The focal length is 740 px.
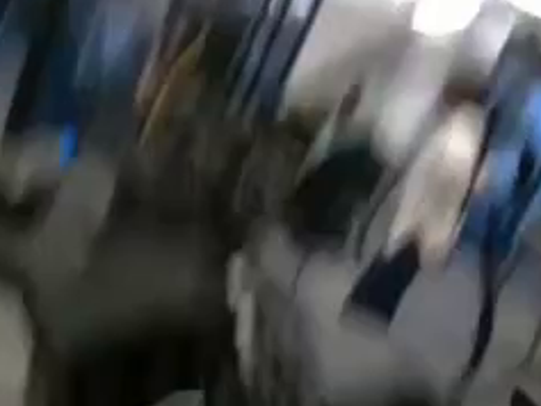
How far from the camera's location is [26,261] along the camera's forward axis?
88.5 cm

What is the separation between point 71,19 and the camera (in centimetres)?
82.0

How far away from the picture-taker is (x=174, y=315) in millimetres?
210

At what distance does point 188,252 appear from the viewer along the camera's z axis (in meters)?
0.226

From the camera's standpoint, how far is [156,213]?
0.902 ft

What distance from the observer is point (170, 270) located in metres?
0.219

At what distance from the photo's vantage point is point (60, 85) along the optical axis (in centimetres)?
86.2

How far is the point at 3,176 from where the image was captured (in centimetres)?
93.5
